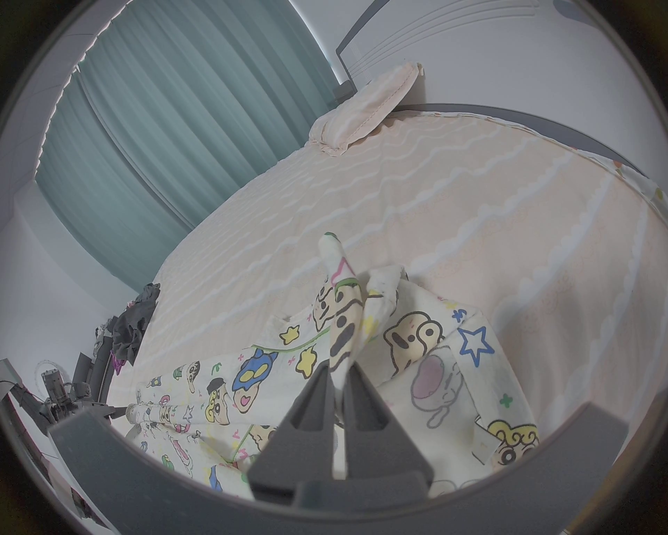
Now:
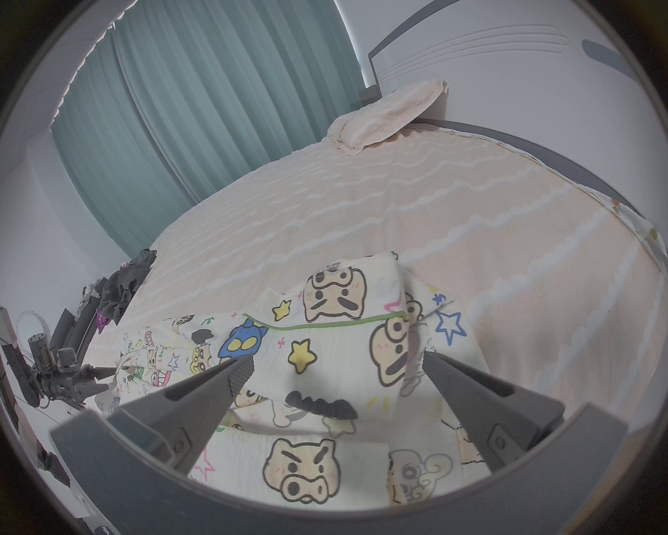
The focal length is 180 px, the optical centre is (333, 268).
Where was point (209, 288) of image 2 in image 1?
[214, 323]
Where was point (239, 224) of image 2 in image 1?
[234, 248]
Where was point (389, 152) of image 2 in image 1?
[375, 147]
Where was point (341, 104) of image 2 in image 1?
[318, 106]
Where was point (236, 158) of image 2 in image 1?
[223, 178]
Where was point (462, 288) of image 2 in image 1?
[483, 297]
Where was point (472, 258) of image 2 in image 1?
[489, 258]
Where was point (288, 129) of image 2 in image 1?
[270, 140]
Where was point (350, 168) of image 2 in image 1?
[338, 171]
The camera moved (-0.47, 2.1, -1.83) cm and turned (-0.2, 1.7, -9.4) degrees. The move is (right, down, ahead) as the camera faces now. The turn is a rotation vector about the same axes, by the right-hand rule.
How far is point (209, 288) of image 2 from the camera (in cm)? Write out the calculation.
Match in image 1: (214, 323)
Lens distortion: too large to triangulate
Depth: about 26.2 cm
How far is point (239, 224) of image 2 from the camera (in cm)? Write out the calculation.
Match in image 1: (234, 248)
Lens distortion: too large to triangulate
Depth: about 40.4 cm
